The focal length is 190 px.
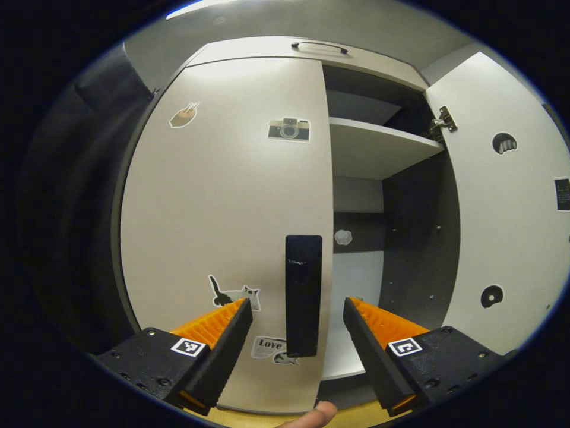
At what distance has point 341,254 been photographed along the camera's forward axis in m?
0.472

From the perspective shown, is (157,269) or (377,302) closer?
(157,269)

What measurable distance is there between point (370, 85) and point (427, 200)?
29.0 cm

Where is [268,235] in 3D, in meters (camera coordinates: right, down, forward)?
(-0.016, 0.022, 0.174)

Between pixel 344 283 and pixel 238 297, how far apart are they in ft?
1.271

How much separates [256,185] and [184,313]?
17.7 cm

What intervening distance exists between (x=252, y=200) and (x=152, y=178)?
12.2cm

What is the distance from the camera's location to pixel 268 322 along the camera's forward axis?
0.166 meters

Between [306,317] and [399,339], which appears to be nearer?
[399,339]

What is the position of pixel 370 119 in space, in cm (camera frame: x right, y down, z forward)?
(22.6, -29.6, 41.9)

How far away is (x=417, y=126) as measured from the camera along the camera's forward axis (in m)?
0.290

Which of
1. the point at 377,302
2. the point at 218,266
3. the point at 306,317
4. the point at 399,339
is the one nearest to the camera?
the point at 399,339

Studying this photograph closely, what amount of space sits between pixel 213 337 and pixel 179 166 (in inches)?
7.17

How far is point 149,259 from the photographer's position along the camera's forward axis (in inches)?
6.41

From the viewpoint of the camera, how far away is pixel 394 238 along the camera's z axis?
16.67 inches

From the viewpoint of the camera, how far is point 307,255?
0.141 m

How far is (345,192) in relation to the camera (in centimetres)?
47.9

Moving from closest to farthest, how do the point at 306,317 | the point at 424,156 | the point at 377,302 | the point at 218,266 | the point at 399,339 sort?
the point at 399,339
the point at 306,317
the point at 218,266
the point at 424,156
the point at 377,302

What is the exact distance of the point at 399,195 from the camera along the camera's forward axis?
0.402 metres

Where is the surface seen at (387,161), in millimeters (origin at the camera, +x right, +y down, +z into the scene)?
(218, -129, 352)

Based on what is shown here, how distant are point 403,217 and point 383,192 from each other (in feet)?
0.405

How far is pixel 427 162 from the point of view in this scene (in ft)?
0.949

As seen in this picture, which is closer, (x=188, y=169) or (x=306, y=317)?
(x=306, y=317)
